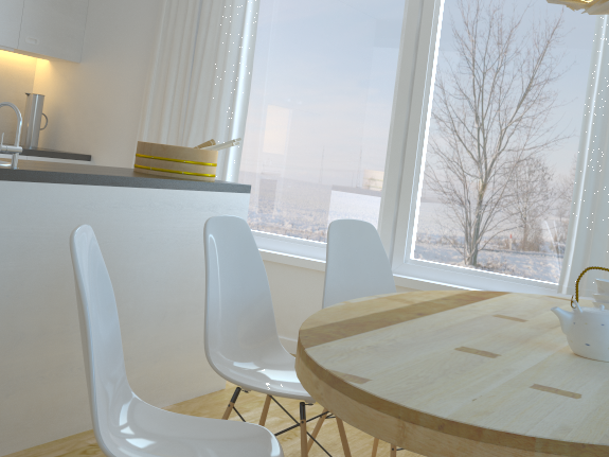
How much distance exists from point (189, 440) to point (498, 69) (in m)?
3.41

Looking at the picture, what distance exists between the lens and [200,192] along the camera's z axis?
13.1ft

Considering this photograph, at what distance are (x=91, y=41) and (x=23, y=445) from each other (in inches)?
137

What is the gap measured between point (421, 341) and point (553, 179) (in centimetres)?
295

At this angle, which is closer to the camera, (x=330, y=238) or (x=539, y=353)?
(x=539, y=353)

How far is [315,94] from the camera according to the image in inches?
216

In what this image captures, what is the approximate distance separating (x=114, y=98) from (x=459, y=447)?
487 cm

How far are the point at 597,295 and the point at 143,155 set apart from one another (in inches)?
88.5

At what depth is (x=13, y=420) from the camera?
10.4 feet

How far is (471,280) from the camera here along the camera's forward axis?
5063 mm

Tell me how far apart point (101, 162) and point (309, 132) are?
148 cm

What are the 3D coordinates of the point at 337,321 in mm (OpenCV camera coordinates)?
(77, 219, 2289)

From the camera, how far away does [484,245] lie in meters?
5.06

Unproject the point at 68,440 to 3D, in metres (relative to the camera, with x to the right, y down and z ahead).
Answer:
(-0.85, 0.75, 3.42)

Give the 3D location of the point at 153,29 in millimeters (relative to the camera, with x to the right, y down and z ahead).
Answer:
(-971, -1273, 5880)

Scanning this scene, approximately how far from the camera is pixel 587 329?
7.36 ft

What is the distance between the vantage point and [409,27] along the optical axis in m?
5.19

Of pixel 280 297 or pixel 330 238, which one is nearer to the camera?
pixel 330 238

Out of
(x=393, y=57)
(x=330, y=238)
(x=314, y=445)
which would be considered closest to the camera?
(x=330, y=238)

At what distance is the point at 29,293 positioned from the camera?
315 centimetres

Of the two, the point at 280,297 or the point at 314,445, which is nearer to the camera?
the point at 314,445

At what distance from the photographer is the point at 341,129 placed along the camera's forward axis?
17.8 feet

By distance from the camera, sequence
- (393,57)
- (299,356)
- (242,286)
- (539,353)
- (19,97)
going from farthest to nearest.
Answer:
(19,97) > (393,57) > (242,286) > (539,353) > (299,356)
